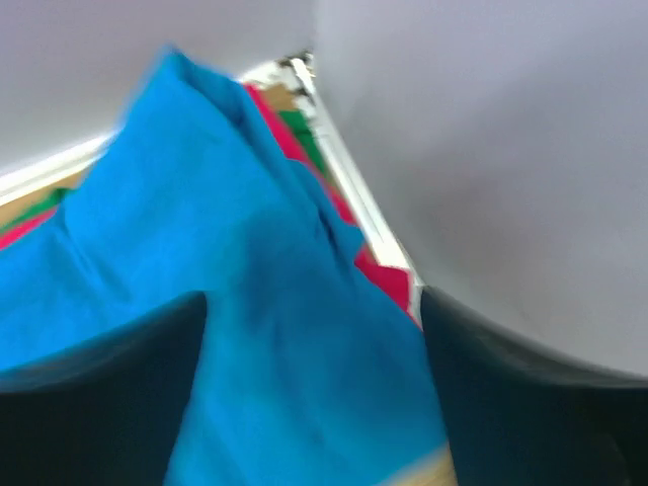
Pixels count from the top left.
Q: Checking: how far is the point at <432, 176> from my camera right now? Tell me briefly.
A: Maybe 27.2 cm.
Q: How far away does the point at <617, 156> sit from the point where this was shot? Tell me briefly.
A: 14.1 cm or so.
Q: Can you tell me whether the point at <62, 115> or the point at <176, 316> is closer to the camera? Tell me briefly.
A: It's the point at <176, 316>.
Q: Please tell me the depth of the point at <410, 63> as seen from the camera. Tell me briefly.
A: Close to 22.8 cm.
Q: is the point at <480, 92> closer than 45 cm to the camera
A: yes
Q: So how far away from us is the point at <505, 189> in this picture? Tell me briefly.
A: Around 20.8 cm.
